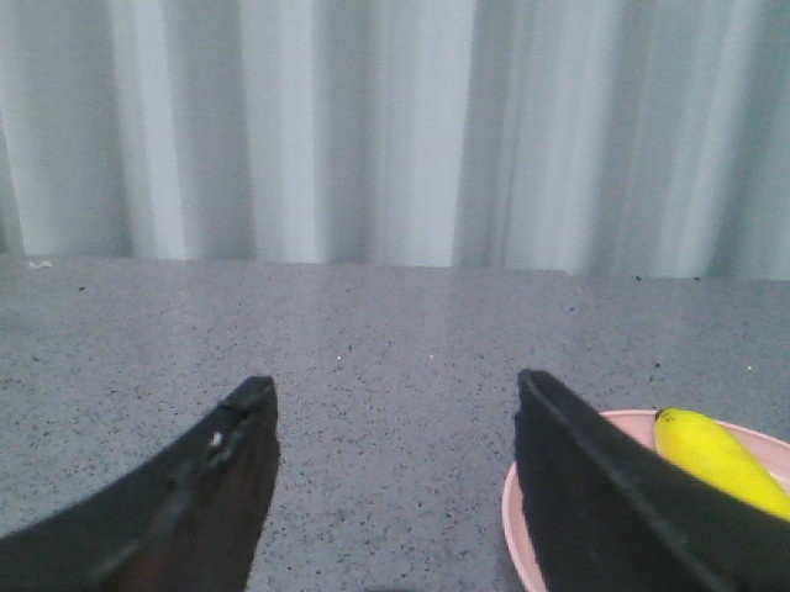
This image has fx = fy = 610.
the banana forward distance from tips along the approach axis (centimetres): 18.3
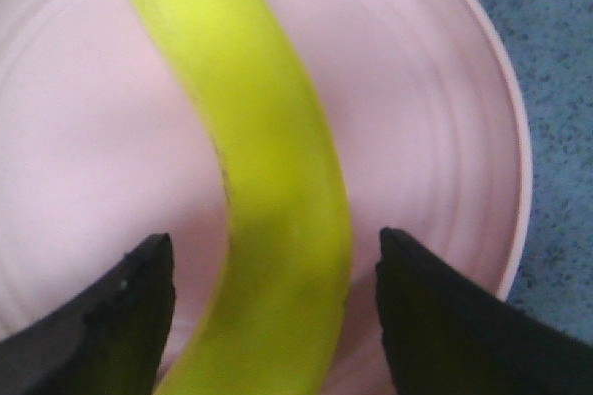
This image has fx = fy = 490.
the pink plate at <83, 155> forward distance from tips along the approach axis (centimetres): 6.1
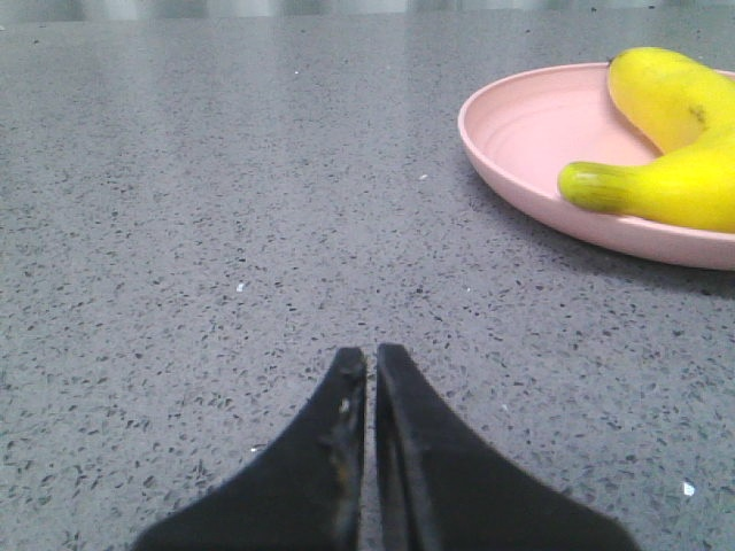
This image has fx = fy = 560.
the banana at <678, 100> forward distance from tips along the approach axis (centimetres): 17.9
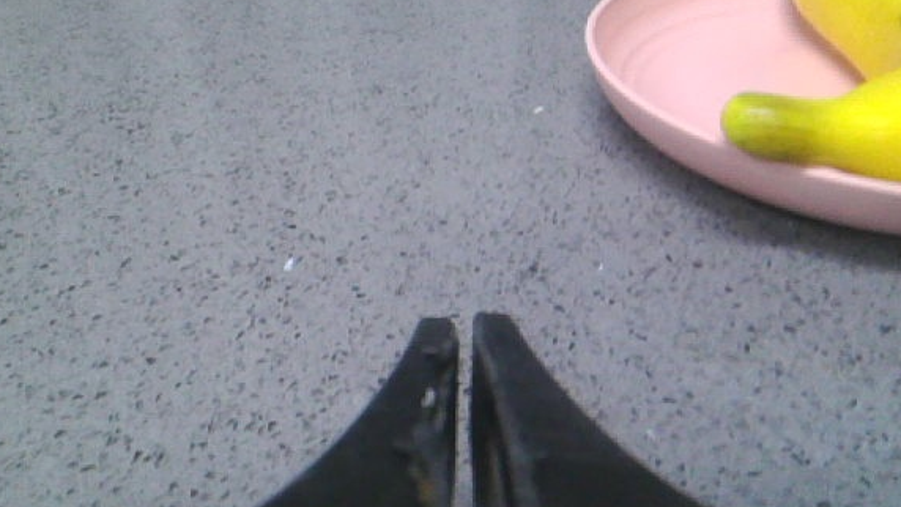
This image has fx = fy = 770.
the banana forward distance from tips along the approach axis (centimetres): 18.4
